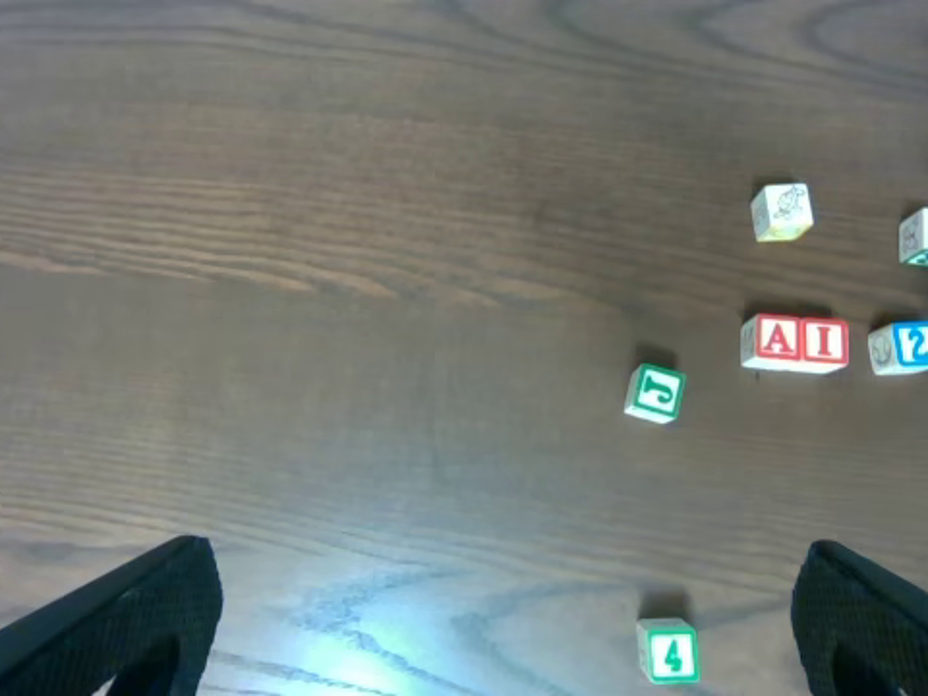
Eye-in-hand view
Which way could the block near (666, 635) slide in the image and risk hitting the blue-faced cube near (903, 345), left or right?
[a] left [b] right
b
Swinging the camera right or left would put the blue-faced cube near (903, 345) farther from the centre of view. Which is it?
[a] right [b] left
b
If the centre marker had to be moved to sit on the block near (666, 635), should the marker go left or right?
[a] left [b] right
b
